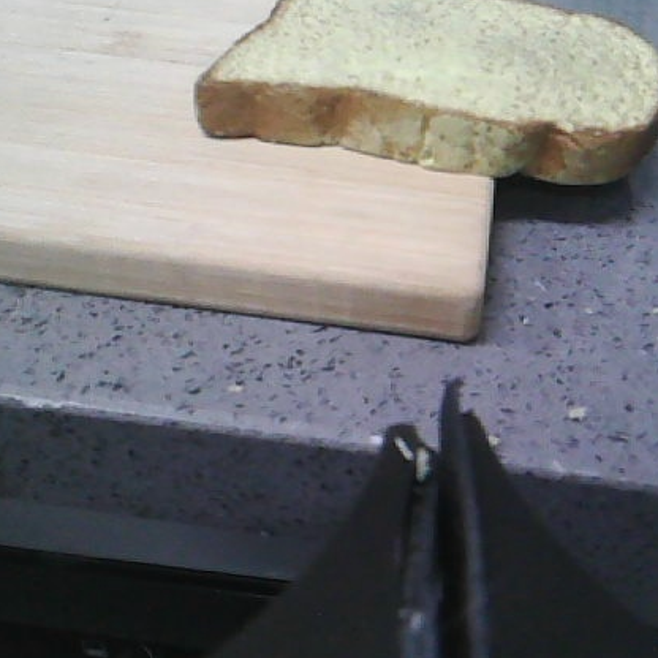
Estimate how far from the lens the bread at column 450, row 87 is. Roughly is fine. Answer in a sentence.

The depth is 24 cm.

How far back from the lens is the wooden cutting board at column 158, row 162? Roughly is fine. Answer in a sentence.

It's roughly 23 cm from the lens.

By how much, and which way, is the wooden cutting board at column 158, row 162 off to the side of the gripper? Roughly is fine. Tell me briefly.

About 8 cm to the left, I think.

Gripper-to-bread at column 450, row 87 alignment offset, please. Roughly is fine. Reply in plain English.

1 cm to the right and 4 cm up in the end effector's frame.

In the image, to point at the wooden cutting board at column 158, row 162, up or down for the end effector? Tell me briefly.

In the picture, up.

